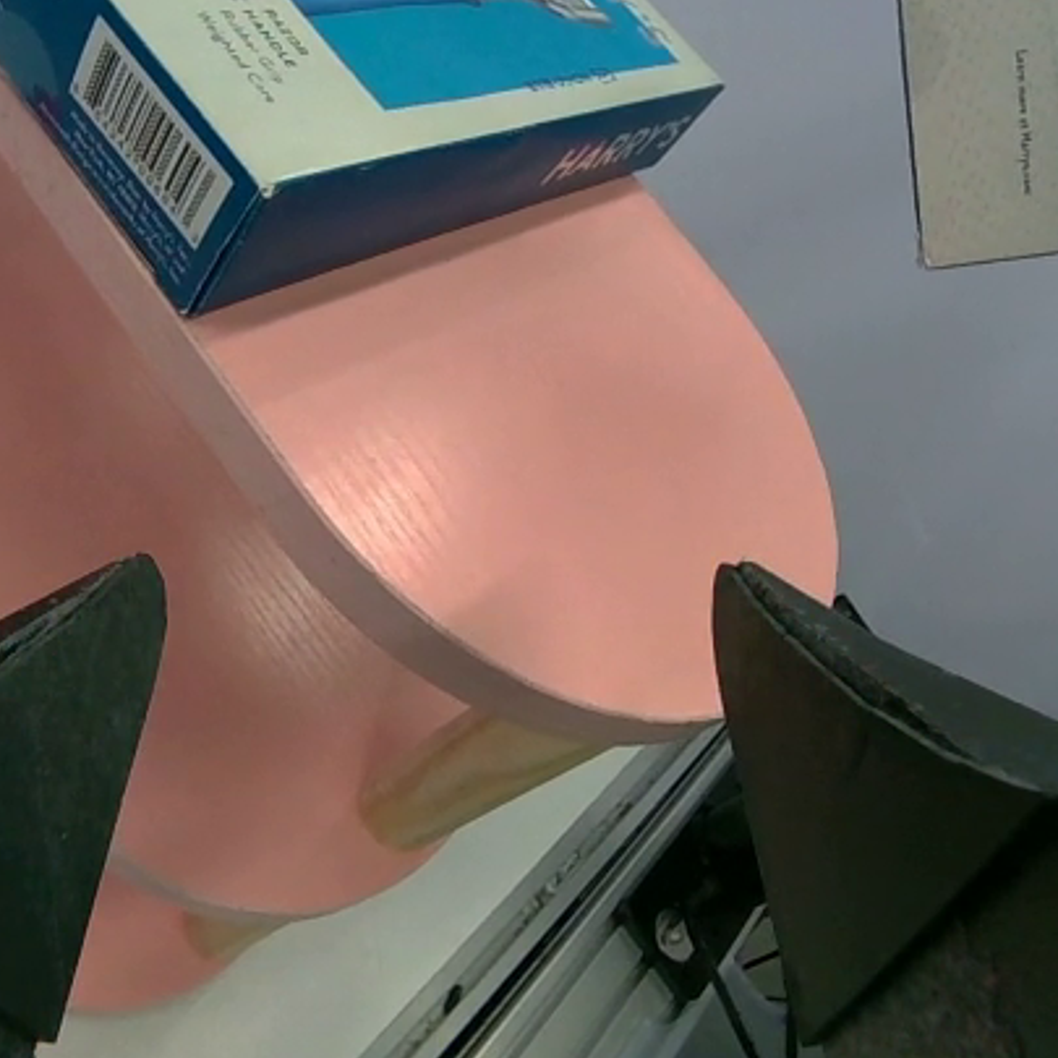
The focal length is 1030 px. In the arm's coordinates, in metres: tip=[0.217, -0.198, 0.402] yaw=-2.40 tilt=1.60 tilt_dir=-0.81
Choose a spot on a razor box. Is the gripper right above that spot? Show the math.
Razor box: at (314, 48)
Spot straight below the gripper: (61, 924)
Offset right in the picture: about -0.038 m (measured in the arm's xy plane; from this camera angle, the point appears right of the landing spot)
Offset up in the picture: about 0.100 m
Picture right, in the arm's axes = (cos(yaw), sin(yaw)) = (cos(-2.40), sin(-2.40)) = (-0.737, -0.675)
Picture up, in the arm's axes = (-sin(yaw), cos(yaw)) = (0.675, -0.737)
Move = offset right * picture right + offset up * picture up = -0.038 * (-0.737, -0.675) + 0.100 * (0.675, -0.737) = (0.096, -0.048) m
New position = tip + move = (0.217, -0.198) + (0.096, -0.048) = (0.313, -0.246) m
Length of the move = sqrt(0.096^2 + (-0.048)^2) = 0.107 m
Lined up (within 0.02 m)? 0.107 >= 0.02, so no
